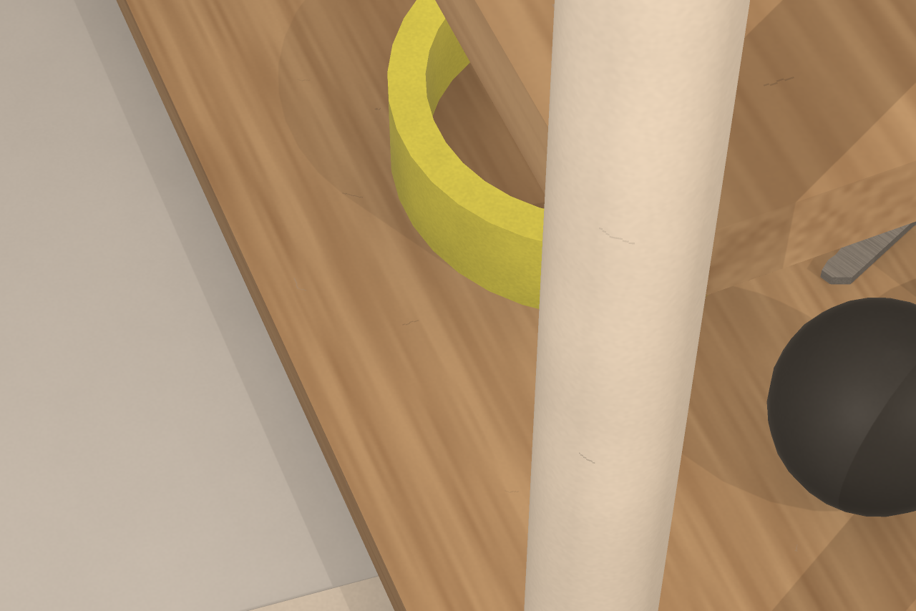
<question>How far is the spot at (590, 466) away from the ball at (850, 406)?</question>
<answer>7.0 inches</answer>
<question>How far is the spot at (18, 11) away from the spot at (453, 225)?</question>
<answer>5.5 inches</answer>
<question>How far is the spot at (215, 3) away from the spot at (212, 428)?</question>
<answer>4.3 inches</answer>
